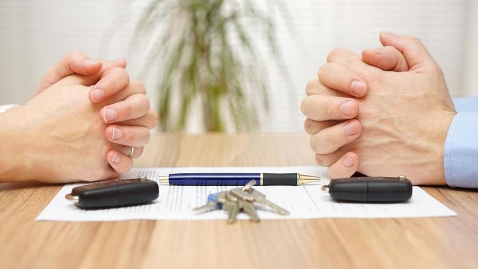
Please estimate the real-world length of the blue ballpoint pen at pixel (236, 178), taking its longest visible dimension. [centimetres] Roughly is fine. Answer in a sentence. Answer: It's 14 centimeters long.
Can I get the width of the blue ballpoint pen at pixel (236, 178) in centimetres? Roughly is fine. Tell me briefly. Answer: Best guess: 1 centimeter.
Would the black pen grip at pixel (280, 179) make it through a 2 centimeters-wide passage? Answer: yes
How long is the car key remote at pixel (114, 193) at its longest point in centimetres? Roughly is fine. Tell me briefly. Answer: About 7 centimeters, I think.
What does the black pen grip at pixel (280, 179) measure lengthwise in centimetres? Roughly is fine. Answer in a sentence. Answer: I'd put the black pen grip at pixel (280, 179) at 3 centimeters.
